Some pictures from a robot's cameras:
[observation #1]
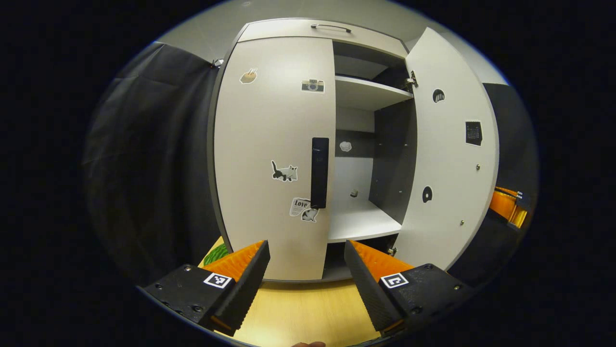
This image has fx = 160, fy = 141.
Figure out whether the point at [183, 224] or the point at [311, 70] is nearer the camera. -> the point at [311, 70]
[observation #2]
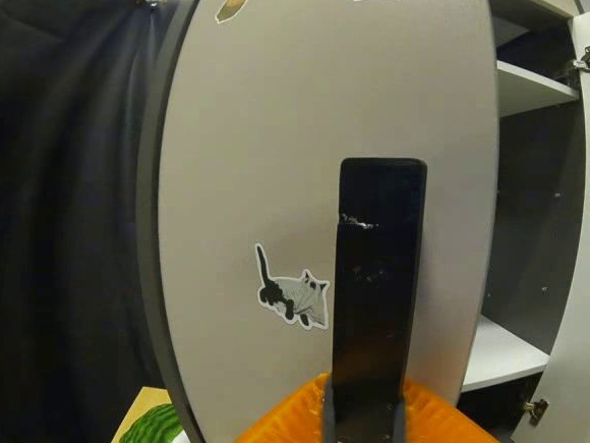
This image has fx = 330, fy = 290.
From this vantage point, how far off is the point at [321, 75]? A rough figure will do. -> ~13 centimeters
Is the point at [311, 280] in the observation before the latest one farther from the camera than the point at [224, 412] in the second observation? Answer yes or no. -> yes
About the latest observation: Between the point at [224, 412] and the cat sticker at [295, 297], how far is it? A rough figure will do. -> ~10 centimeters
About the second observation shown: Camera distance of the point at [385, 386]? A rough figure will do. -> ~11 centimeters
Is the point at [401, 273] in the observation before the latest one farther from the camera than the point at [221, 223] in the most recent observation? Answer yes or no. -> no
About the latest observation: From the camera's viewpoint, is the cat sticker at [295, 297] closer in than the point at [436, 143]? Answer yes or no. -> no
